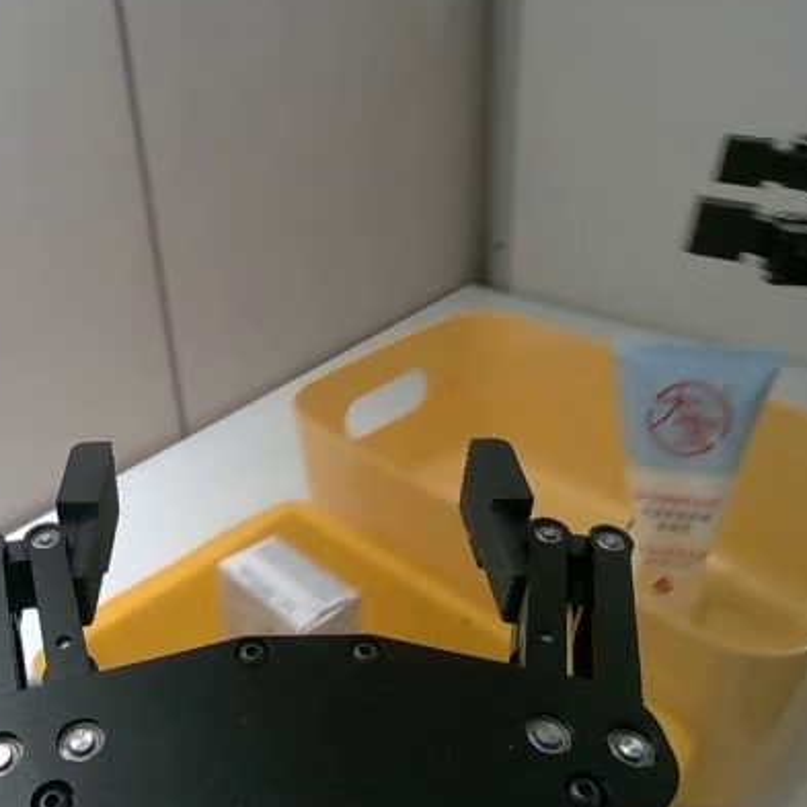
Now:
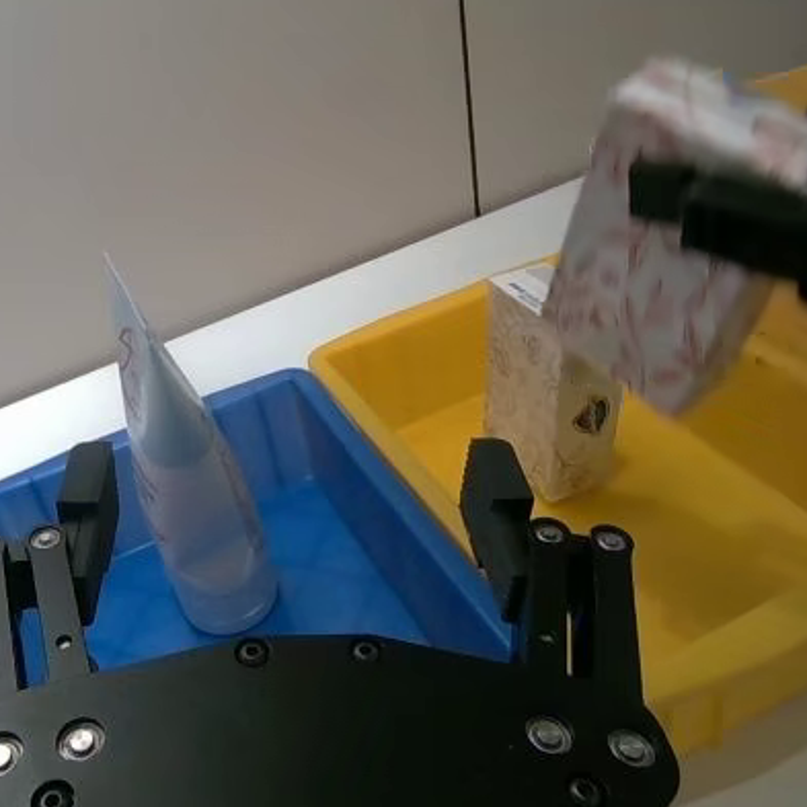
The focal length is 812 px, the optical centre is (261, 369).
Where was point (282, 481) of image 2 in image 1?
out of view
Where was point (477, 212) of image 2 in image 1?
[184, 434]
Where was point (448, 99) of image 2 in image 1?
[150, 333]
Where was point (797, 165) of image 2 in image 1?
hidden
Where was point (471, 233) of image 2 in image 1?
[181, 457]
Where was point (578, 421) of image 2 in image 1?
hidden
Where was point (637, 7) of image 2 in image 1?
[309, 243]
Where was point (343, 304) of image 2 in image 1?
hidden
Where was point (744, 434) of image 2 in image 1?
hidden
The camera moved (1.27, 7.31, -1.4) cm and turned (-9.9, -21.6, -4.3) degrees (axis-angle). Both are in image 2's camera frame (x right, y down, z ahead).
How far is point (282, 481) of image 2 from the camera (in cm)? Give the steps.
Match in image 1: out of view, so can't triangulate
Depth by eye ~ 44.1 cm
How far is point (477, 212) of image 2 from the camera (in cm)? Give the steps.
Match in image 1: (184, 434)
Lens distortion: small
Without the rotation = (184, 434) rotated by (9.9, 21.6, 4.3) degrees = (498, 297)
Disparity in y = 297 - 212 = 85 px
Pixels from centre = 297 - 369 = -72 px
Depth = (focal length * move down - pixels from centre * move ahead) / disparity = (812 * 7.31 - (-72) * (-1.4)) / 85 = (5935.72 - 100.8) / 85 = 5834.92 / 85 = 68.6 cm
